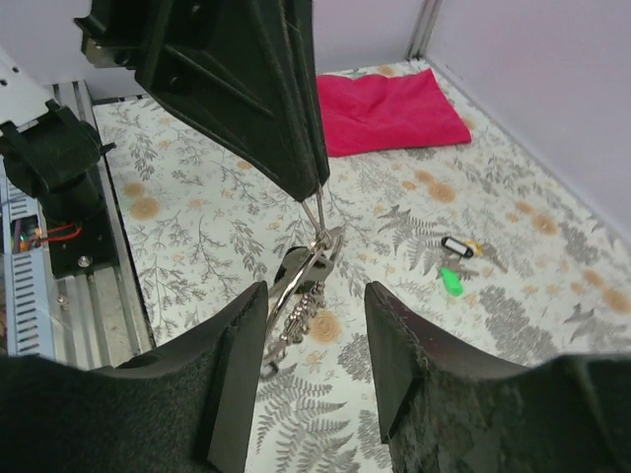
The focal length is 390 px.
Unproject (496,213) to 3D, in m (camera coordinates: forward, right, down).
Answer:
(0.616, 0.284, -0.044)

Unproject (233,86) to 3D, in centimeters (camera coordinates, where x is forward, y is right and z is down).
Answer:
(15.0, -3.4, -6.1)

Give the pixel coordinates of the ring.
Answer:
[291, 284]

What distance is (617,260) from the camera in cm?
59.1

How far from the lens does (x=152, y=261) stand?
0.475 metres

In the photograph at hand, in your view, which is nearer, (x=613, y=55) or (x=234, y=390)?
(x=234, y=390)

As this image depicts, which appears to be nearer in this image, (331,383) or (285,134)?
(285,134)

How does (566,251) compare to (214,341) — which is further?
(566,251)

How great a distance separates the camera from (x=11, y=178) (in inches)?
15.87

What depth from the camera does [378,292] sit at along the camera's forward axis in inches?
5.04

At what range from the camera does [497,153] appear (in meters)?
0.712

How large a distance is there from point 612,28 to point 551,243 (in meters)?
0.335

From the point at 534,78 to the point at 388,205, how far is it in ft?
1.299

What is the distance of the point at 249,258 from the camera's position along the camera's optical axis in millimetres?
498

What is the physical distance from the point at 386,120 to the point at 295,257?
559mm

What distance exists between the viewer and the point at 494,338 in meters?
0.479

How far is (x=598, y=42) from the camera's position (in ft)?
1.954

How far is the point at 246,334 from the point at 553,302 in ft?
1.794
